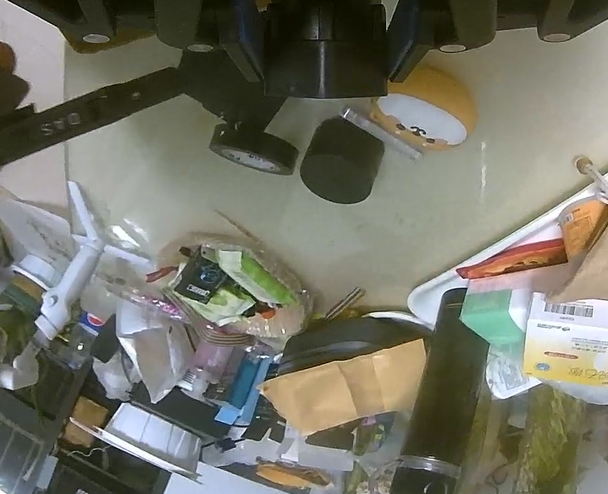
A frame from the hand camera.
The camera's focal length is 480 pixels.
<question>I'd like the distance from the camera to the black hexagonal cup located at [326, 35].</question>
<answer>0.117 m</answer>
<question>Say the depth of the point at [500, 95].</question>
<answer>0.287 m</answer>
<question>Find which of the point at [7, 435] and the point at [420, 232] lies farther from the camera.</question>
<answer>the point at [7, 435]</answer>
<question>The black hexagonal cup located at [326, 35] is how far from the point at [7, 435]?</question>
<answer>2.449 m</answer>
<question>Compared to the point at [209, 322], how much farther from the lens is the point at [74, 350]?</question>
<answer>0.514 m</answer>
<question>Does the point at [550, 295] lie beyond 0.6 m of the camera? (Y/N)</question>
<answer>N</answer>
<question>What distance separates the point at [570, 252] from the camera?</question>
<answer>0.313 m</answer>
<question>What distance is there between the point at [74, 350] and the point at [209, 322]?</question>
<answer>0.757 m</answer>
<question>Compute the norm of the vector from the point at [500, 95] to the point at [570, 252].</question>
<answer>0.129 m</answer>
